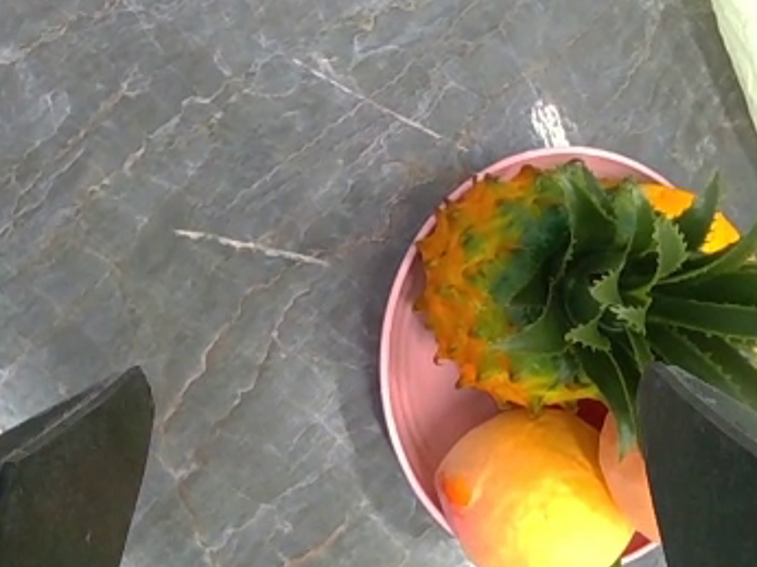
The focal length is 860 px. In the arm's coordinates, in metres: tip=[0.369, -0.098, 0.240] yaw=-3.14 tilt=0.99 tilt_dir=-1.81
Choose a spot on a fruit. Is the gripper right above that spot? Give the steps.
Fruit: at (537, 524)
Going straight down, the gripper lands at: (218, 362)
Gap right in the picture ≈ 0.112 m
Gap up in the picture ≈ -0.063 m
Picture right, in the arm's axes = (cos(yaw), sin(yaw)) = (cos(-3.14), sin(-3.14)) = (-1.000, -0.002)
Picture up, in the arm's axes = (-sin(yaw), cos(yaw)) = (0.002, -1.000)
Move = gap right × picture right + gap up × picture up = 0.112 × (-1.000, -0.002) + (-0.063) × (0.002, -1.000) = (-0.112, 0.063) m
New position = tip + move = (0.369, -0.098) + (-0.112, 0.063) = (0.257, -0.035) m
Distance to move = √((-0.112)² + 0.063²) = 0.129 m
Lined up (within 0.02 m)? 0.129 ≥ 0.02, so no
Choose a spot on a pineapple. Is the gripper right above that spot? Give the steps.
Pineapple: at (567, 279)
Going straight down, the gripper lands at: (218, 362)
Gap right in the picture ≈ 0.100 m
Gap up in the picture ≈ 0.029 m
Picture right, in the arm's axes = (cos(yaw), sin(yaw)) = (cos(-3.14), sin(-3.14)) = (-1.000, -0.002)
Picture up, in the arm's axes = (-sin(yaw), cos(yaw)) = (0.002, -1.000)
Move = gap right × picture right + gap up × picture up = 0.100 × (-1.000, -0.002) + 0.029 × (0.002, -1.000) = (-0.100, -0.029) m
New position = tip + move = (0.369, -0.098) + (-0.100, -0.029) = (0.269, -0.127) m
Distance to move = √((-0.100)² + (-0.029)²) = 0.104 m
Lined up (within 0.02 m)? 0.104 ≥ 0.02, so no
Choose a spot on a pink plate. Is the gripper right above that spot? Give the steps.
Pink plate: at (429, 410)
Going straight down, the gripper lands at: (218, 362)
Gap right in the picture ≈ 0.093 m
Gap up in the picture ≈ -0.023 m
Picture right, in the arm's axes = (cos(yaw), sin(yaw)) = (cos(-3.14), sin(-3.14)) = (-1.000, -0.002)
Picture up, in the arm's axes = (-sin(yaw), cos(yaw)) = (0.002, -1.000)
Move = gap right × picture right + gap up × picture up = 0.093 × (-1.000, -0.002) + (-0.023) × (0.002, -1.000) = (-0.093, 0.023) m
New position = tip + move = (0.369, -0.098) + (-0.093, 0.023) = (0.276, -0.075) m
Distance to move = √((-0.093)² + 0.023²) = 0.096 m
Lined up (within 0.02 m)? 0.096 ≥ 0.02, so no
